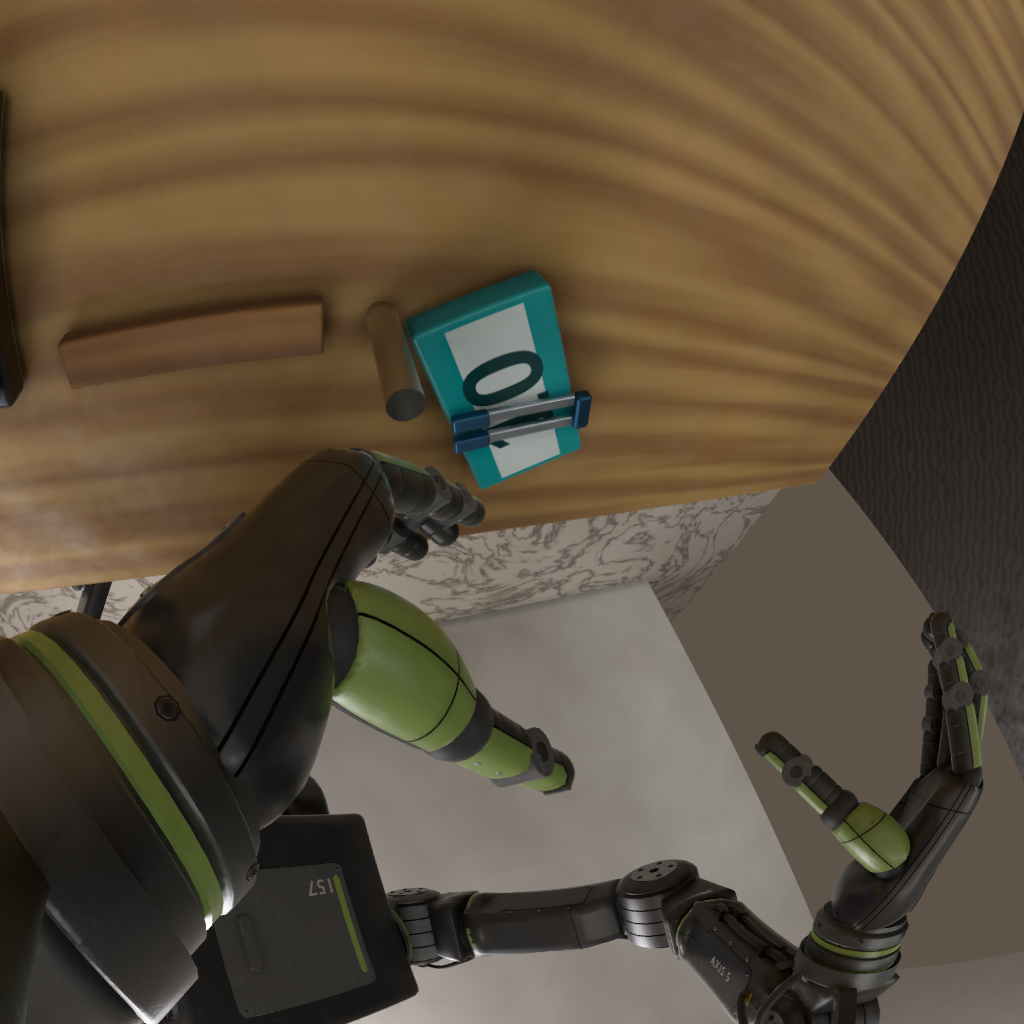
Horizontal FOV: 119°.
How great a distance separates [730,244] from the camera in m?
0.26

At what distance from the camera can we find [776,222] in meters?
0.25

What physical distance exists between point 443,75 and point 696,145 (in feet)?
0.46

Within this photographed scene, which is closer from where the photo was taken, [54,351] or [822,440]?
[54,351]

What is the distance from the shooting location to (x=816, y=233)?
0.865ft

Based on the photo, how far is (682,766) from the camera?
5.812ft

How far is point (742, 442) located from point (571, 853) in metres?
1.67

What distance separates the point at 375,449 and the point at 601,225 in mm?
189

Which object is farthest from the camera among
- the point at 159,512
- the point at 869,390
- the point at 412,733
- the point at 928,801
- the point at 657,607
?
the point at 657,607

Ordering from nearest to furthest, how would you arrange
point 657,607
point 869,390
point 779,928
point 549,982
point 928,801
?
point 928,801, point 869,390, point 549,982, point 779,928, point 657,607

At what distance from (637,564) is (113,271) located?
2.27 m

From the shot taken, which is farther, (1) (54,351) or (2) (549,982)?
(2) (549,982)

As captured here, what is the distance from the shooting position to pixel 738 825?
1609mm

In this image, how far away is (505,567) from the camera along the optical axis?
73.91 inches

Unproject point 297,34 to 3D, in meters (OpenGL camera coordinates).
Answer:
(-0.084, 0.187, -0.113)

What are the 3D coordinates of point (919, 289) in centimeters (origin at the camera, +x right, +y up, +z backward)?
(40.9, 22.3, -33.7)

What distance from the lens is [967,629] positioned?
25.63 inches

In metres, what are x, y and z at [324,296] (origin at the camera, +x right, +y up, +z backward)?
(-0.091, 0.105, -0.212)

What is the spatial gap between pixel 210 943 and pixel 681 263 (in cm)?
62.1

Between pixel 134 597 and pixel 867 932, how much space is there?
6.073 feet

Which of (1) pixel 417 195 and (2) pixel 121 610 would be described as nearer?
(1) pixel 417 195

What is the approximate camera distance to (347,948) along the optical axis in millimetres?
334

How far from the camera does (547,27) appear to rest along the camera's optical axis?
13.9 cm
